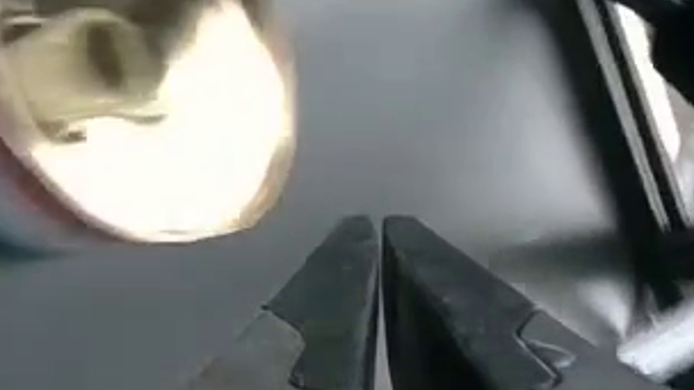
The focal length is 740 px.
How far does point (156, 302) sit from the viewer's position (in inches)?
8.05

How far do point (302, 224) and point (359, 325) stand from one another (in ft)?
0.604

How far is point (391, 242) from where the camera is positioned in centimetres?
9.5

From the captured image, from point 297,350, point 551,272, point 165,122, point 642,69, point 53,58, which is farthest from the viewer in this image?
point 642,69

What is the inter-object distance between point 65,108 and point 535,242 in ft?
1.004

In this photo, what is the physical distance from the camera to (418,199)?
31.6 cm

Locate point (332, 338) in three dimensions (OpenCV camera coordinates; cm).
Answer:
(-0.1, 1.3, 6.9)

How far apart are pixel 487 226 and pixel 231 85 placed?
210 mm

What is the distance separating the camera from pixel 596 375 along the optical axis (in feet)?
0.210

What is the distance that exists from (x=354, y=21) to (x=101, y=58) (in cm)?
15.8

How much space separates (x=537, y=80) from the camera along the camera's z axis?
429mm

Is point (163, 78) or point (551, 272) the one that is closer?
point (163, 78)

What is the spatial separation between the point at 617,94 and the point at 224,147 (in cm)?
39.3

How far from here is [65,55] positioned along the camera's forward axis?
142mm

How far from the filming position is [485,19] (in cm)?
38.7

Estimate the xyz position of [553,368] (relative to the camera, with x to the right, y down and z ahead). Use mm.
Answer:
(17, 14, 65)

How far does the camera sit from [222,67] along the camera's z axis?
17.7 centimetres

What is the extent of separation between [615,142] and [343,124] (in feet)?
0.957

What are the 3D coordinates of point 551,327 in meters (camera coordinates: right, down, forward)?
(0.019, 0.012, 0.073)

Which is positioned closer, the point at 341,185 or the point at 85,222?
the point at 85,222

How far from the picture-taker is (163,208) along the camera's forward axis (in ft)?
0.497

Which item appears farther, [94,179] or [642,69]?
[642,69]

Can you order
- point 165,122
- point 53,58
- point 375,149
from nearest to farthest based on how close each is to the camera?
point 53,58 → point 165,122 → point 375,149
